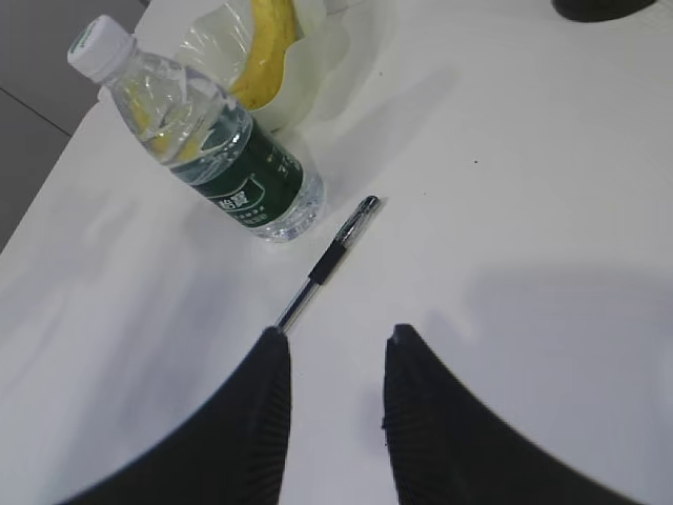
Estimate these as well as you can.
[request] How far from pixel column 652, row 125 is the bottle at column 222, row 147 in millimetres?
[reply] Roughly 231 millimetres.
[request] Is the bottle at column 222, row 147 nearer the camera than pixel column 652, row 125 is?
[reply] No.
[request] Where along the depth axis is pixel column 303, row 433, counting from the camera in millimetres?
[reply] Roughly 288 millimetres.
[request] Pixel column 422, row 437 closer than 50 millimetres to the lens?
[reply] No.
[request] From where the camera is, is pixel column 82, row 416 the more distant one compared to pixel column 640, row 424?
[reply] Yes.
